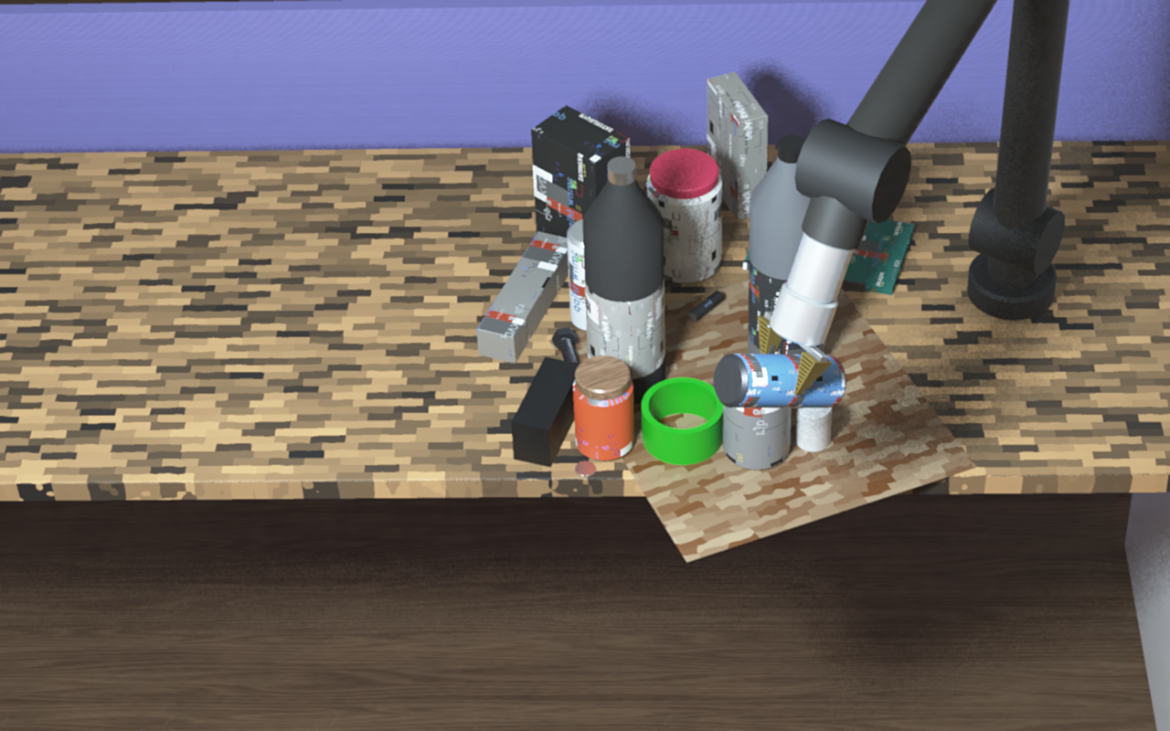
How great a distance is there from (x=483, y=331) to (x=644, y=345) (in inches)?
8.18

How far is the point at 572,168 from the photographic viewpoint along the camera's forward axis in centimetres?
324.6

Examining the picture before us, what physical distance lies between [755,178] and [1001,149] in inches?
13.80

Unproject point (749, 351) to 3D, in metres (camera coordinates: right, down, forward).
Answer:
(0.188, -0.016, 3.175)

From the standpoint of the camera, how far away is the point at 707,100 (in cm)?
336.4

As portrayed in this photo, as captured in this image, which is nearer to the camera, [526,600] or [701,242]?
[701,242]

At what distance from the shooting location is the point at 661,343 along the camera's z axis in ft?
10.207

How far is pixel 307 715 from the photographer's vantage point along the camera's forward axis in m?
3.787

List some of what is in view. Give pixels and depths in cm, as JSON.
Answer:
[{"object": "cylinder", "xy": [813, 428], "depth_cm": 305.2}, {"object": "bolt", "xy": [566, 344], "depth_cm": 319.2}]

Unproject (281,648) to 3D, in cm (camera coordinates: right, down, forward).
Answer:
(-42.4, 39.6, 387.9)

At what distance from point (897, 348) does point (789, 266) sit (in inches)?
8.89

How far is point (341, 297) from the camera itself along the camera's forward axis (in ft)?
10.809

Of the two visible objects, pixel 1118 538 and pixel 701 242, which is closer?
pixel 701 242

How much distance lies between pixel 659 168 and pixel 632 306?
25.1 centimetres

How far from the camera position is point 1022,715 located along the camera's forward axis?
3.751 m

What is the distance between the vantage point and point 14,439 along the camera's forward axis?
313.0 cm

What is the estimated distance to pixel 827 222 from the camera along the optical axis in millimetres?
2656

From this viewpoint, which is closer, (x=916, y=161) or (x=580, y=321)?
(x=580, y=321)
